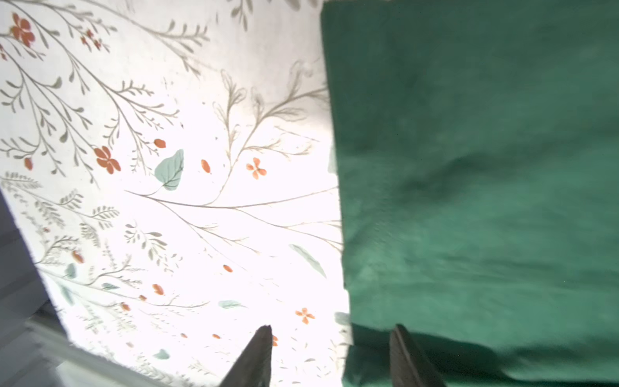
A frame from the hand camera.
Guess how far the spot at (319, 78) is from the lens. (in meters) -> 0.119m
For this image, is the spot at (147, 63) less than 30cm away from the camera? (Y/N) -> Y
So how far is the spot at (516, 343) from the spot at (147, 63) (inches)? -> 9.6in
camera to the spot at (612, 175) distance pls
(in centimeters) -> 9.3cm
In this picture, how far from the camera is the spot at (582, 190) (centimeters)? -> 9.8cm
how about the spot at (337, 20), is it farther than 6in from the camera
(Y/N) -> N
